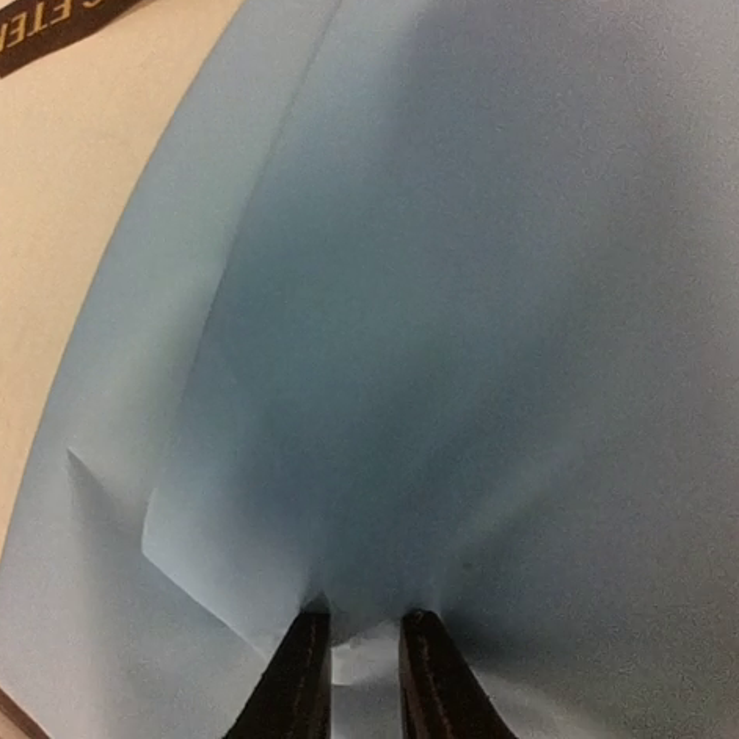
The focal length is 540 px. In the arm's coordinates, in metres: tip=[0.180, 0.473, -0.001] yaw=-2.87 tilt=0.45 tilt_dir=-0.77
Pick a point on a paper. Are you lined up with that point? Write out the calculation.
Paper: at (532, 300)
Spot straight below the gripper: (375, 633)
Error right in the picture: about 0.026 m
Error up in the picture: about 0.061 m
Picture right, in the arm's axes = (cos(yaw), sin(yaw)) = (cos(-2.87), sin(-2.87)) = (-0.963, -0.268)
Picture up, in the arm's axes = (-sin(yaw), cos(yaw)) = (0.268, -0.963)
Move = error right * picture right + error up * picture up = 0.026 * (-0.963, -0.268) + 0.061 * (0.268, -0.963) = (-0.009, -0.066) m
New position = tip + move = (0.180, 0.473) + (-0.009, -0.066) = (0.171, 0.407) m
Length of the move = sqrt((-0.009)^2 + (-0.066)^2) = 0.067 m
Lined up (within 0.02 m)? 0.067 >= 0.02, so no
